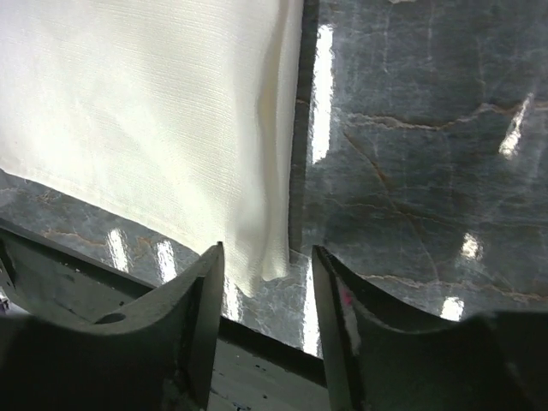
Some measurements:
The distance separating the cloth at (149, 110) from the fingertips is 9.4 cm.
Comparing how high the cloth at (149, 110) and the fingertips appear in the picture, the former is higher.
